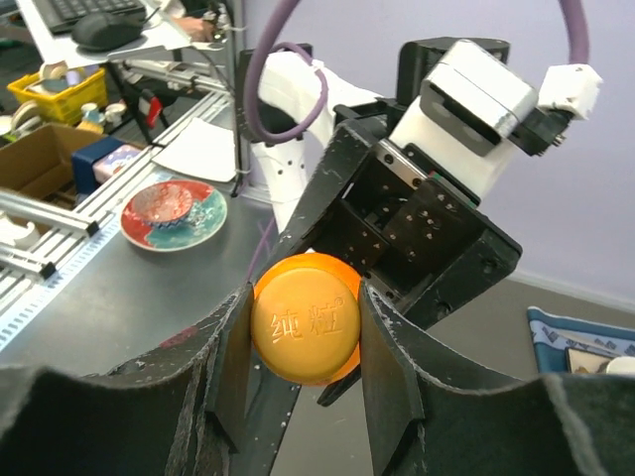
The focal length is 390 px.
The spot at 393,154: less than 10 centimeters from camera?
No
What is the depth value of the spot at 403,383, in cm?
The depth is 7.3 centimeters.
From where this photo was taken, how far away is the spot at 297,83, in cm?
Approximately 40.7 centimeters.
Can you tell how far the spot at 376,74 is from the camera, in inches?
About 26.8 inches.
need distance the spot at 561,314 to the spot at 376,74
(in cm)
58.0 centimeters or so.
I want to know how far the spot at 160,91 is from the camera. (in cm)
Roughly 135.0 centimeters from the viewpoint.
